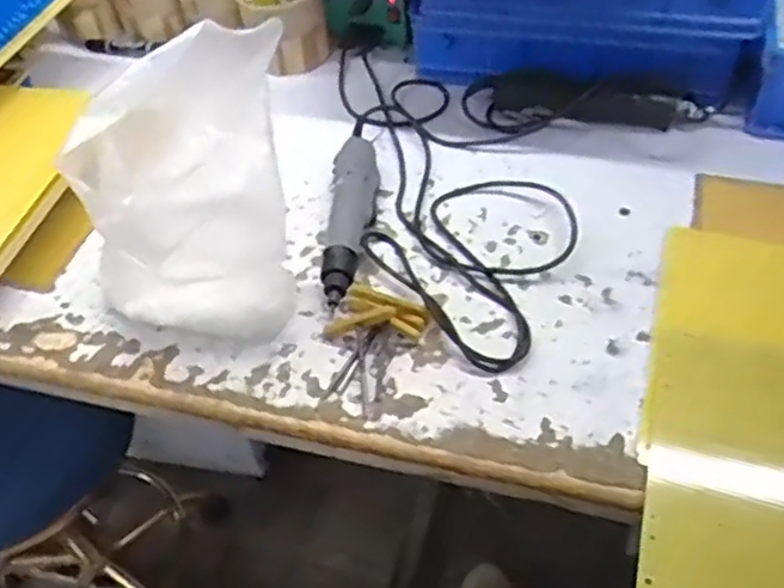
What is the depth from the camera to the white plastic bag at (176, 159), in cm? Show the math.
Edge pixels: (206, 20), (206, 335)
Real size across the line of sight ~ 24.2 cm
Size in pixels = 335 - 20 = 315 px
Focal length ~ 780 px
Distance = focal length * real size / size in pixels = 780 * 24.2 / 315 = 59.9 cm
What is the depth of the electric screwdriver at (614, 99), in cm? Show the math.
Edge pixels: (492, 88), (711, 112)
Real size across the line of sight ~ 23.0 cm
Size in pixels = sqrt((711 - 492)**2 + (112 - 88)**2) = 220 px
Distance = focal length * real size / size in pixels = 780 * 23.0 / 220 = 81.5 cm
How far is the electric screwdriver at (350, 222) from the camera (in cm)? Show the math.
Edge pixels: (356, 135), (335, 307)
Real size across the line of sight ~ 16.2 cm
Size in pixels = sqrt((356 - 335)**2 + (307 - 135)**2) = 173 px
Distance = focal length * real size / size in pixels = 780 * 16.2 / 173 = 73.0 cm
